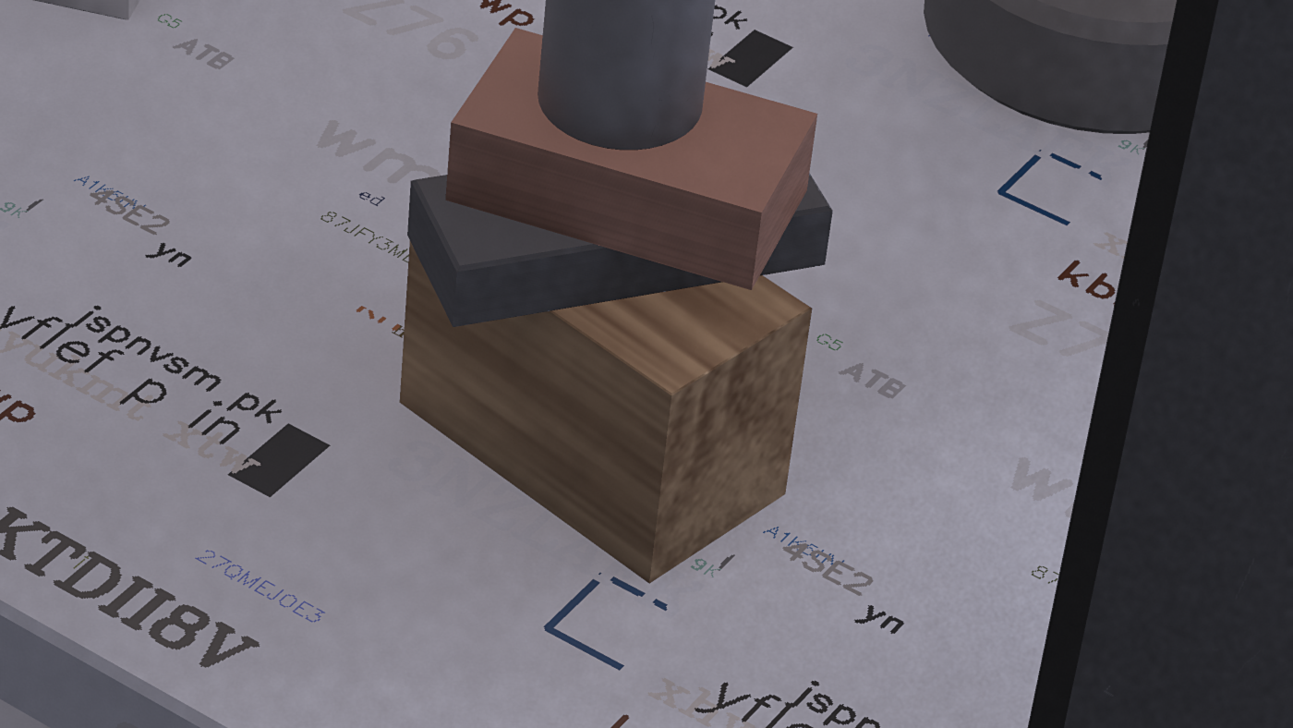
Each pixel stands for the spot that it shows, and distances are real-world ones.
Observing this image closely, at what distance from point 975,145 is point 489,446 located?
179 mm

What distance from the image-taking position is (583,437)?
3.038ft

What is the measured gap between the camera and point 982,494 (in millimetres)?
965

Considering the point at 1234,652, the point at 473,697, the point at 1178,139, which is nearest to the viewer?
the point at 1178,139

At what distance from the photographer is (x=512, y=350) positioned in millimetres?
931

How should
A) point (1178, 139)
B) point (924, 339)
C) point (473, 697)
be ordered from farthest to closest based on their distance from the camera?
point (924, 339) → point (473, 697) → point (1178, 139)

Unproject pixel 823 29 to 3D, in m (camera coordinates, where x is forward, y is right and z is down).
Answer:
(1.098, 0.046, -0.087)

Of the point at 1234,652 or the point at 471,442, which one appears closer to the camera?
the point at 1234,652

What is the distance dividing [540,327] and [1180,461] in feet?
1.024

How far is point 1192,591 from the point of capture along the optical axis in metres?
0.649

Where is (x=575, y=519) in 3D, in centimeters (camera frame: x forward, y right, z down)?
(94.2, -1.6, 3.5)

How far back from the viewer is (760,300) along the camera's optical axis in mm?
923

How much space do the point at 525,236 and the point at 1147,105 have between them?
22.3 cm

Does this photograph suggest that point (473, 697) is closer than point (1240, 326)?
No

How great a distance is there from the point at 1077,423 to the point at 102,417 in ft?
0.741

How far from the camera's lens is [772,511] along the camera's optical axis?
95.4 centimetres

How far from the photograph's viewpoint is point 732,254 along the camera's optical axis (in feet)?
2.933

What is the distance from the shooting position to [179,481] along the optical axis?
0.945 m

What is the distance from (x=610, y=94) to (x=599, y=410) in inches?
2.88

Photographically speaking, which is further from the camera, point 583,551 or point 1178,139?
point 583,551

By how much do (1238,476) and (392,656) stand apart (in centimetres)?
31.2

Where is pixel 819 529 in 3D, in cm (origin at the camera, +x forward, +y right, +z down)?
(95.1, 3.9, 3.7)

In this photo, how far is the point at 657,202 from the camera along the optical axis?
893 mm
